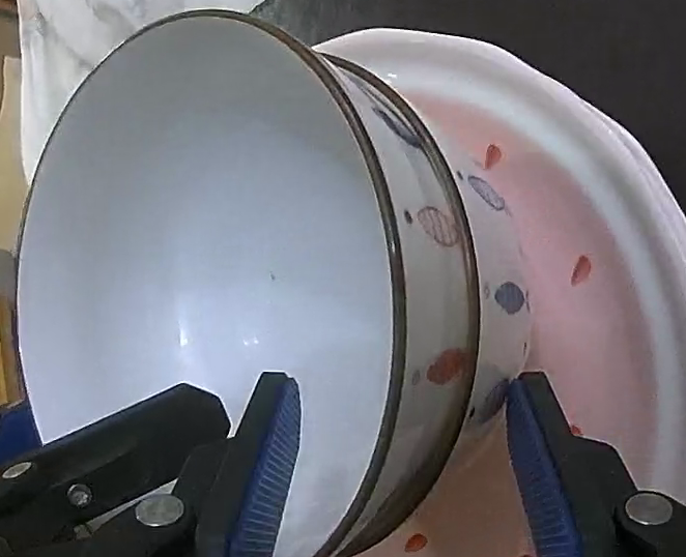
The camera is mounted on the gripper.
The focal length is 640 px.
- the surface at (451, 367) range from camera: 10 centimeters
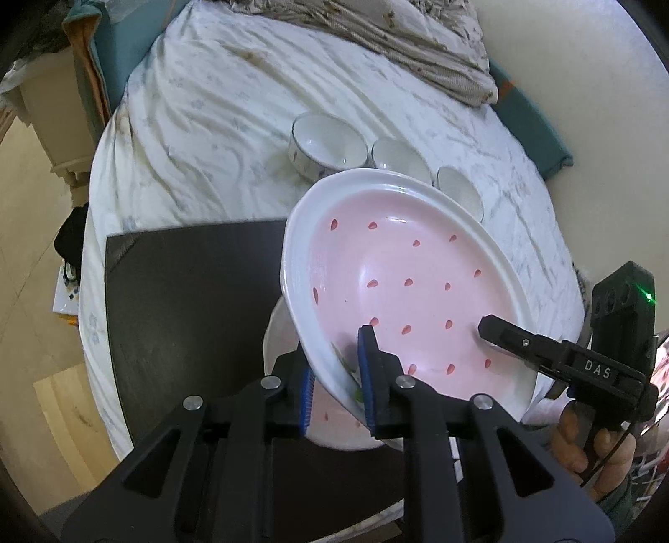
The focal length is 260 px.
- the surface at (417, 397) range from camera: 7 centimeters
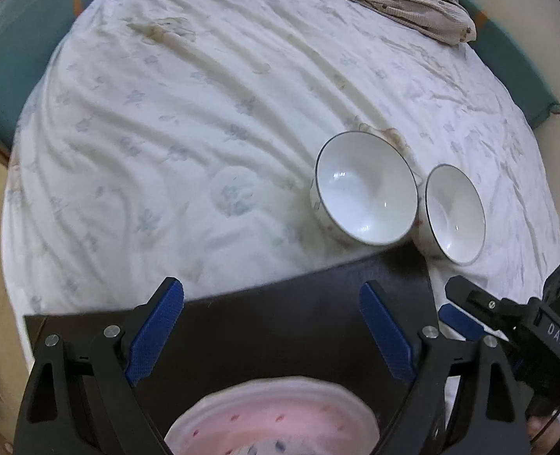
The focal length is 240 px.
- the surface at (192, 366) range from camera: 18 centimeters
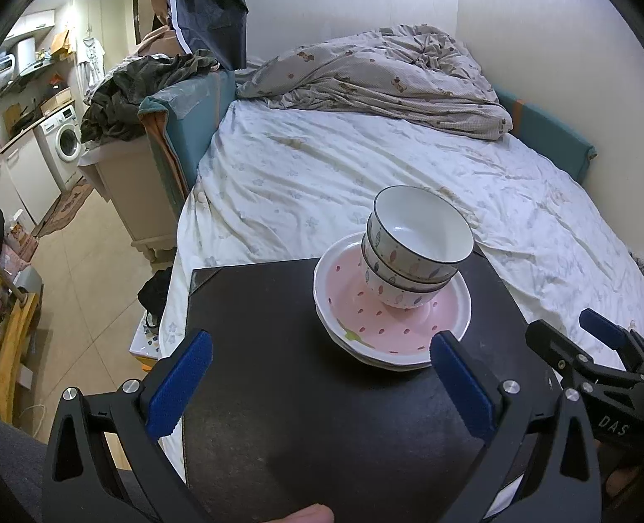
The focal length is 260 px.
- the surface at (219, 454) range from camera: 19 centimeters
